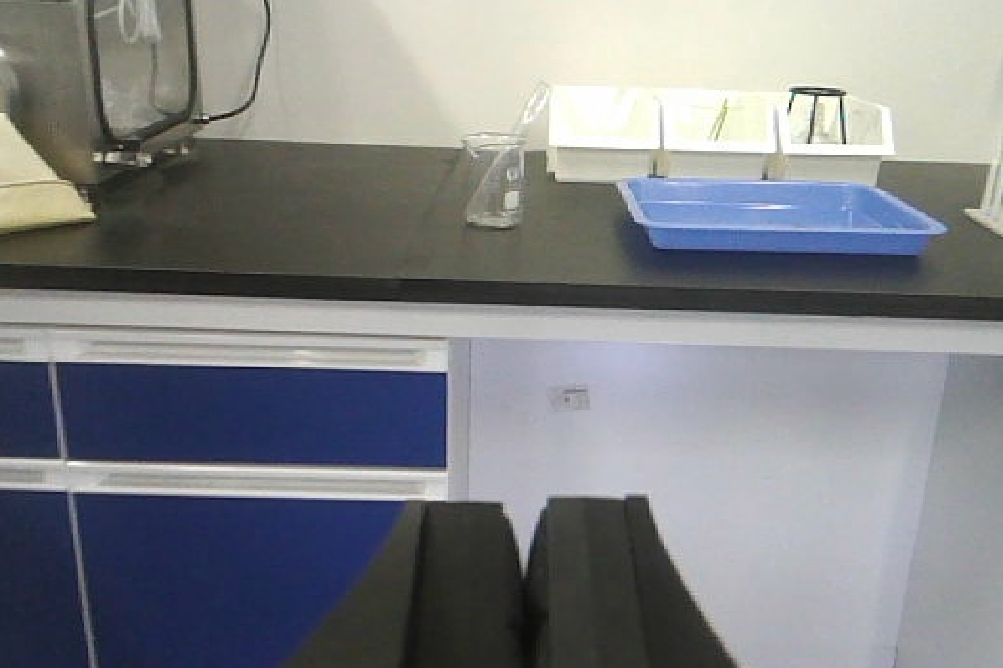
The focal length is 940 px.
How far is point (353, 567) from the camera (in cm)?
100.4
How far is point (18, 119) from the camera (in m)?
1.04
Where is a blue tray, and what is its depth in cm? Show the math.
Pixel: (718, 226)
Edges: (629, 212), (934, 220)
Size in pixels = √((934 − 629)² + (220 − 212)²) = 305 px
Actual size ≈ 32.5 cm
Depth = focal length × actual size / size in pixels = 940 × 32.5 / 305 = 100.2 cm
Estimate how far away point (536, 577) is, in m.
0.10
